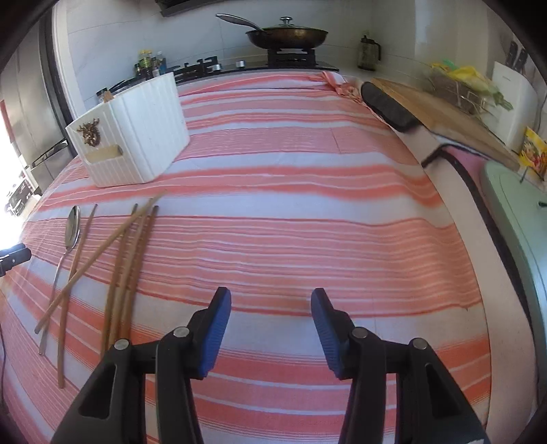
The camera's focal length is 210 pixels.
The depth of the surface at x=122, y=155 minus the depth of the chopsticks near x=138, y=261 comes out to 1.6 in.
The depth of the surface at x=370, y=232 minus the depth of the surface at x=135, y=340 comes out to 1.7 in.
The depth of the surface at x=336, y=74 minus the depth of the surface at x=255, y=272 comes out to 10.7 in.
Going straight from the chopsticks near x=138, y=261 to the surface at x=370, y=232 covers 8.0 in.
The depth at the surface at x=143, y=108 is 7.1 in.
The surface at x=436, y=219 appears at a camera distance of 6.3 in.
